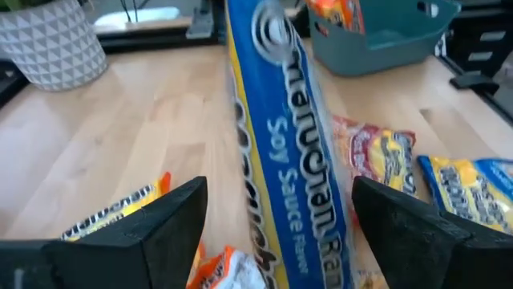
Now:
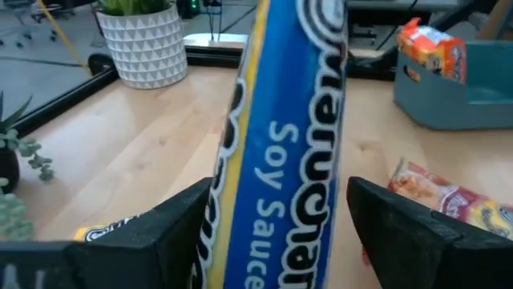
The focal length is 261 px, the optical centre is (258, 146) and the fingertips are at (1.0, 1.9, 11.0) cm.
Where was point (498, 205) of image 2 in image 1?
[393, 132]
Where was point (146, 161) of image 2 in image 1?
[86, 164]
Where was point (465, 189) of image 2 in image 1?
[369, 125]
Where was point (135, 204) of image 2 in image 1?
[84, 210]
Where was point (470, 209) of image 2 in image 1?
[371, 141]
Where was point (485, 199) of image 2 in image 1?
[384, 129]
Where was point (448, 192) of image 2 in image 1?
[356, 130]
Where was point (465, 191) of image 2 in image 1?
[369, 126]
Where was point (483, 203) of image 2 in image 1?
[382, 133]
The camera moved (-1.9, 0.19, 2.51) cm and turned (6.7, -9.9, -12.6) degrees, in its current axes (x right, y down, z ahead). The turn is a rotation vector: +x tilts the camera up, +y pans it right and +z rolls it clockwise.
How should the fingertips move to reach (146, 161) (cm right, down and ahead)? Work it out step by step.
In image 1: (86, 164)
Lens distortion: small
With the camera's turn undone = (86, 164) rotated by (-6.7, 9.9, 12.6) degrees = (141, 161)
Shift in x = 141 - 146 = -5 px, too small to triangulate
Estimated depth ~ 31.9 cm
Right of the camera = (x - centre x) * depth / focal length = (146 - 258) * 31.9 / 261 = -13.7 cm
Down from the camera = (y - centre y) * depth / focal length = (161 - 146) * 31.9 / 261 = 1.8 cm
Offset = (right, down, depth) - fingertips = (-13.7, 1.8, 31.9) - (1.0, 1.9, 11.0) = (-14.7, -0.1, 20.9) cm
Between the fingers? no
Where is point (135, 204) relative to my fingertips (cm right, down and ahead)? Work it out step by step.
In image 1: (84, 210)
Lens distortion: small
With the camera's turn undone = (84, 210) rotated by (-6.7, 9.9, 12.6) degrees = (127, 203)
Shift in x = 127 - 135 = -8 px, too small to triangulate
Estimated depth ~ 26.6 cm
Right of the camera ~ -12.7 cm
Down from the camera ~ 5.9 cm
Offset = (right, down, depth) - fingertips = (-12.7, 5.9, 26.6) - (1.0, 1.9, 11.0) = (-13.7, 4.0, 15.6) cm
Between the fingers? no
